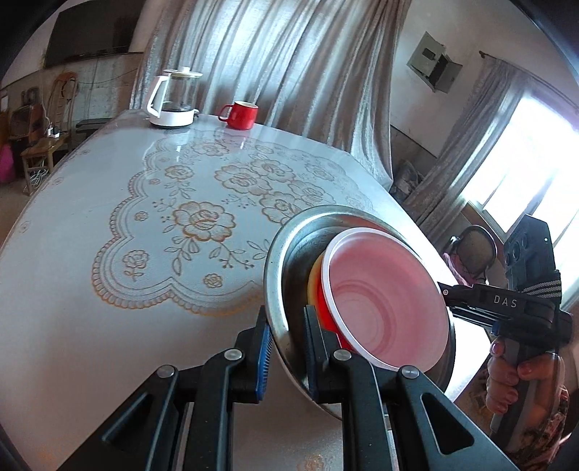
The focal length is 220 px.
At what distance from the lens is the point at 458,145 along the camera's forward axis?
65.77 inches

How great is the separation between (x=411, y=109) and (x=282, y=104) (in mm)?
1599

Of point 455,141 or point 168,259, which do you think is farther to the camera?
point 455,141

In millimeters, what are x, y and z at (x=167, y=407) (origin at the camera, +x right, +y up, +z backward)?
(-37, -47, -48)

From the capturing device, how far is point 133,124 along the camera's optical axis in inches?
17.28

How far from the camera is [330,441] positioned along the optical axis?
0.155 m

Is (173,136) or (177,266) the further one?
(173,136)

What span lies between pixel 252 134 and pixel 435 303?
68.0 centimetres

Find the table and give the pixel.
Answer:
(91, 217)

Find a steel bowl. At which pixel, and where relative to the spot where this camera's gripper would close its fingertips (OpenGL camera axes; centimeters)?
(290,246), offset (0.2, 3.9, -1.1)

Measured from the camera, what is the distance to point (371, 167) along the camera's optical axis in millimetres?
1879

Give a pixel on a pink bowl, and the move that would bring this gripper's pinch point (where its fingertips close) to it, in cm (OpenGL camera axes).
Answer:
(387,297), offset (8.6, -0.3, -4.4)

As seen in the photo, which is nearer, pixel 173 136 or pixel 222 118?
pixel 173 136

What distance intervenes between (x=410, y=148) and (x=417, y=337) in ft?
9.793

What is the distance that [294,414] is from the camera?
0.547ft

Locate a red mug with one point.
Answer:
(241, 114)

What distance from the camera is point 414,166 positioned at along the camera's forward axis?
2.454 meters

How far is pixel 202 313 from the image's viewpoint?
206 mm

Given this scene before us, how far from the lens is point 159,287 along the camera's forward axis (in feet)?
0.667

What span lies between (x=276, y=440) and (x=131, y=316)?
17.6cm

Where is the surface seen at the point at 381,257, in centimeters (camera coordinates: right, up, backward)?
(7.8, -0.4, -17.4)
